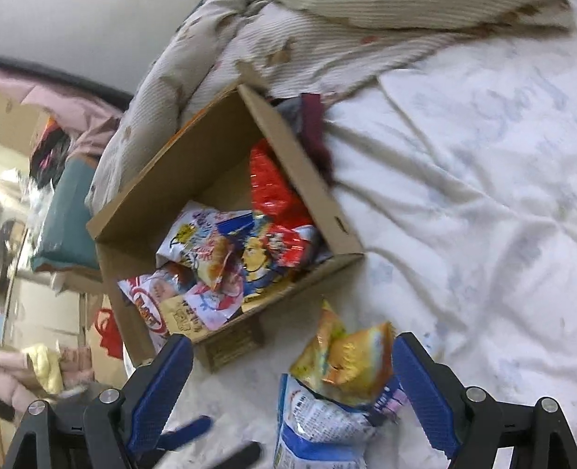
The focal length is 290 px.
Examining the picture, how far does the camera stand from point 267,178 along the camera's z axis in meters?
0.202

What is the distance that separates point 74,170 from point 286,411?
926mm

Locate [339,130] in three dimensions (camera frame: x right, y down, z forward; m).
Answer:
(0.057, -0.119, 0.308)

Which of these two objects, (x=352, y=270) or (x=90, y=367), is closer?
(x=352, y=270)

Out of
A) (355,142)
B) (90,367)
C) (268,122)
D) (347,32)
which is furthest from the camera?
(90,367)

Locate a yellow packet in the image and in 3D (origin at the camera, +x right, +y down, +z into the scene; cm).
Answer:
(351, 360), at (4.4, 8.7, 18.4)

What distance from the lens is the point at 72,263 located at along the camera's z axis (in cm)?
55.8

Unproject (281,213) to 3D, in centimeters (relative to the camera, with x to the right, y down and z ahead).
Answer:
(-0.5, -1.4, 20.0)

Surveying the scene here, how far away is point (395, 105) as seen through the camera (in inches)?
11.16

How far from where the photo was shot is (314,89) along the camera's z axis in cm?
37.9

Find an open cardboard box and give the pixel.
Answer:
(289, 153)

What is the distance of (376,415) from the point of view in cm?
16.5

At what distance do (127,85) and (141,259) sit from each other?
1366 mm

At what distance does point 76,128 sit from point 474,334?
121.4 cm

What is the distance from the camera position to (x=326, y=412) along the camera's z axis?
18.7 cm

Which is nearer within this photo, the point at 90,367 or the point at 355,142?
the point at 355,142

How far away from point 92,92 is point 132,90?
339 mm

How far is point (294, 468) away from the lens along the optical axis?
0.171 m

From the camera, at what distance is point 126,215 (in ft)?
1.046

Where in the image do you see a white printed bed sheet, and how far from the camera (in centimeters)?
[514,206], 16.7 centimeters

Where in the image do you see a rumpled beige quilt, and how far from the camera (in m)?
(351, 19), 0.314 m
